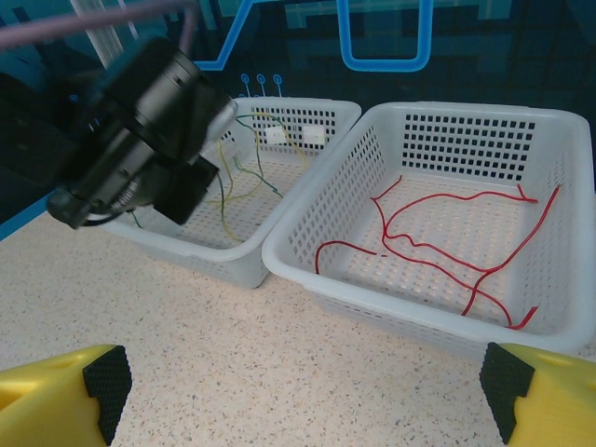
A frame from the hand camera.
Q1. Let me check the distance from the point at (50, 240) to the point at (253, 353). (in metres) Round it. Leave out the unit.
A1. 0.45

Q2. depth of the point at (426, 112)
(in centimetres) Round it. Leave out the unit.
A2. 51

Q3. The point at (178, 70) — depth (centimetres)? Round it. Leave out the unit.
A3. 23

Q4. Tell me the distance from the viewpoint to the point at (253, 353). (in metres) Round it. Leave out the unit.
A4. 0.38

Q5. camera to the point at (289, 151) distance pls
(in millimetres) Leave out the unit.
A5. 646

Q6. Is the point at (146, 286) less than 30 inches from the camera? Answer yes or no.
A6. yes

